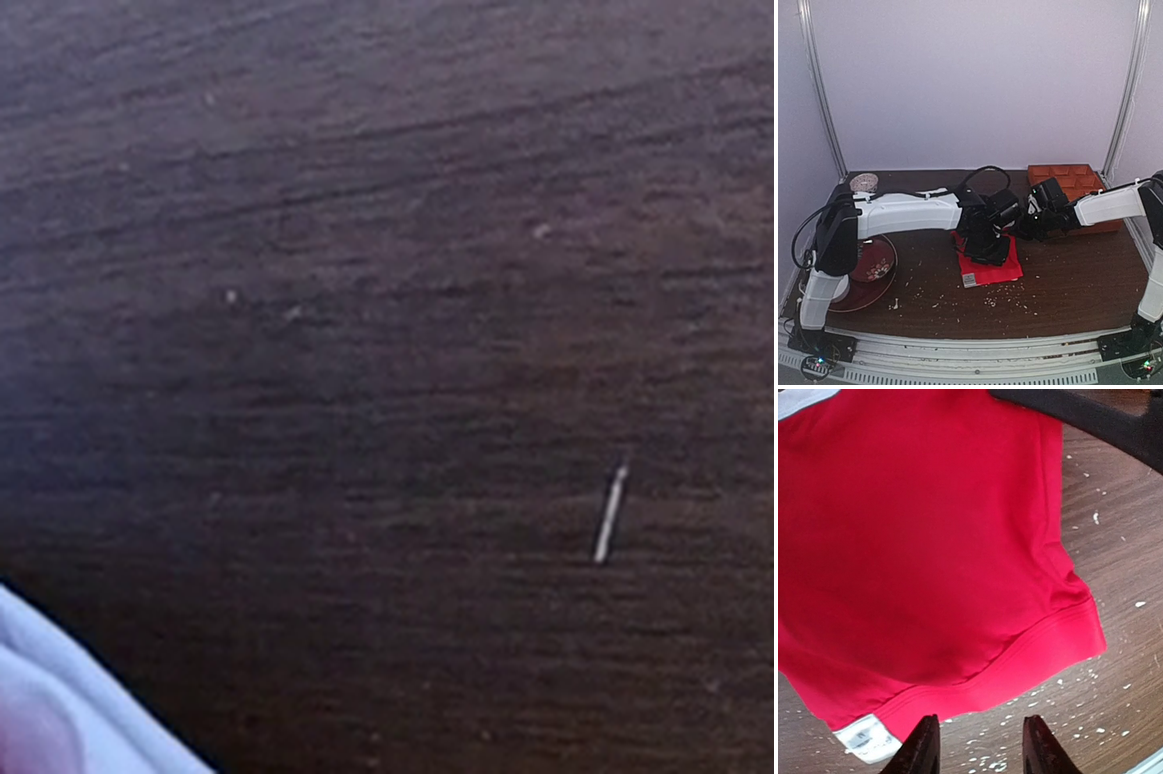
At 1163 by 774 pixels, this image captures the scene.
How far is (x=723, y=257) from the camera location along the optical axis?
4.38 inches

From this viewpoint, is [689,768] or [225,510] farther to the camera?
[225,510]

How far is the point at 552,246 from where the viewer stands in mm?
119

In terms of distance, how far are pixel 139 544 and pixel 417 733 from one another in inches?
1.57

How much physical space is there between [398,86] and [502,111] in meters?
0.01

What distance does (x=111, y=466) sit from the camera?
139mm

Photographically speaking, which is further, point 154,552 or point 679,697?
point 154,552

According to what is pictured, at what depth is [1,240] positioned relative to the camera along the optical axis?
5.88 inches

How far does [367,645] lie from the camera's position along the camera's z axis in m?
0.12

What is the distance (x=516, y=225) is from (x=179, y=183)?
42 mm

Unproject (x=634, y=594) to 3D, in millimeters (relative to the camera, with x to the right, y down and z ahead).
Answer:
(24, 19, 113)

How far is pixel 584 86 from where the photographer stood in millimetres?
118

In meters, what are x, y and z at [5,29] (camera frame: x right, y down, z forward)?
(-0.049, -0.049, 0.152)

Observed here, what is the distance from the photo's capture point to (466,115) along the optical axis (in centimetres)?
12.3

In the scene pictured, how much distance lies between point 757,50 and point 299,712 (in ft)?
0.27

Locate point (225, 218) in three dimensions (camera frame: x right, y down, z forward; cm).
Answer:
(-1.8, -1.9, 13.5)

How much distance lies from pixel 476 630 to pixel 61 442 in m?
0.06

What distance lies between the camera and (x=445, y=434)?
0.400 ft

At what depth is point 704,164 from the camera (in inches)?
4.43
